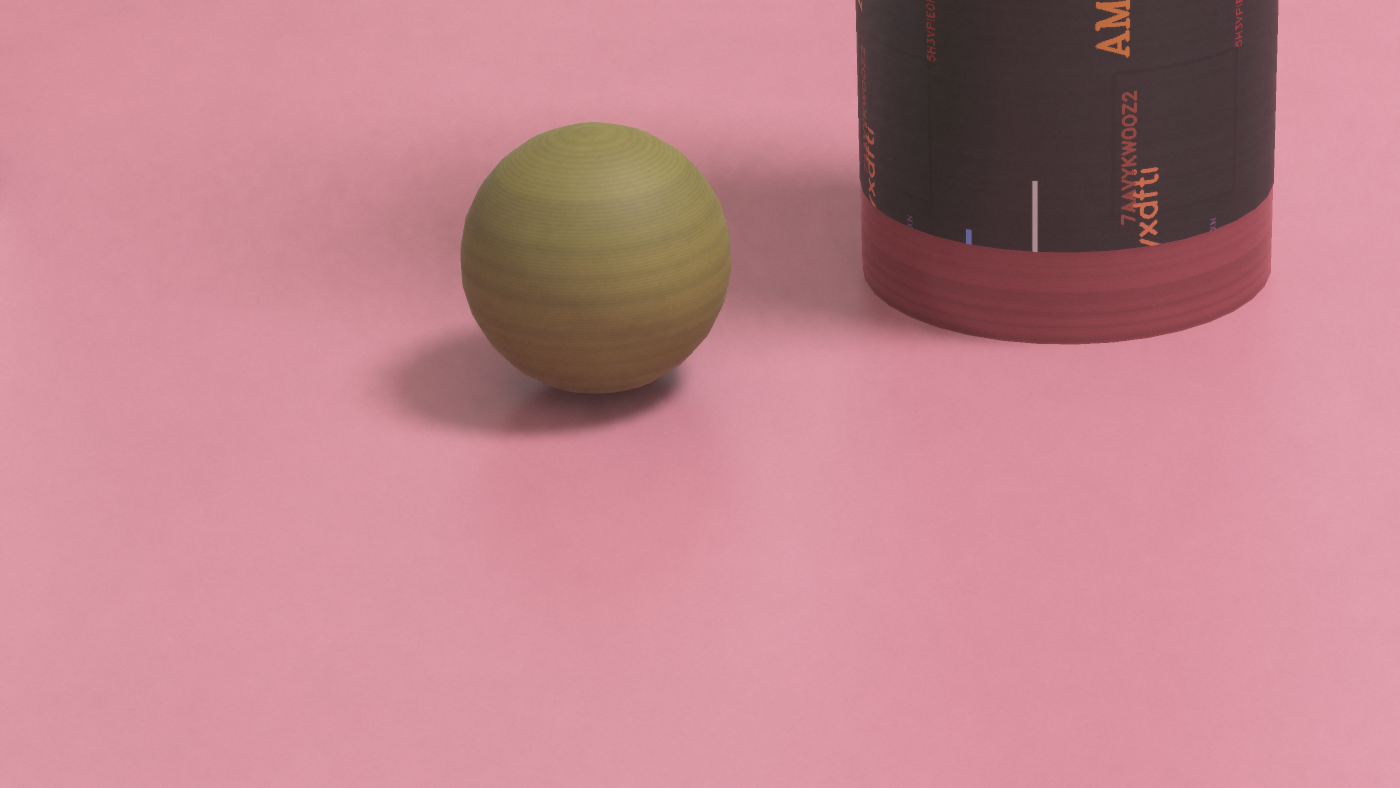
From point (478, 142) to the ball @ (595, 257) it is 12.9 centimeters.
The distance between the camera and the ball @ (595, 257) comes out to 52.1 centimeters.
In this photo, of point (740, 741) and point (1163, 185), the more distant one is point (1163, 185).
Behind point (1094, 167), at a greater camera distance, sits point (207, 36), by 16.1 centimeters.
